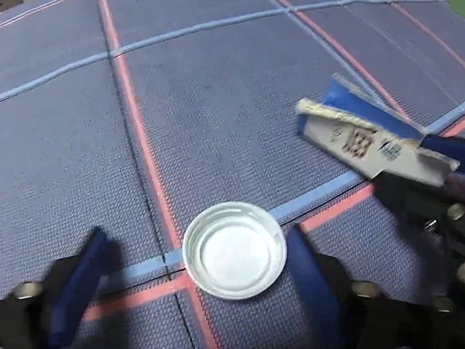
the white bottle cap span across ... 4.1 centimetres.
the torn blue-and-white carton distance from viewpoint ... 12.2 centimetres.
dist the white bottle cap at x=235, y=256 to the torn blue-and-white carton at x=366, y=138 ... 8.0 centimetres.
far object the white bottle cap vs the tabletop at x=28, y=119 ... The tabletop.
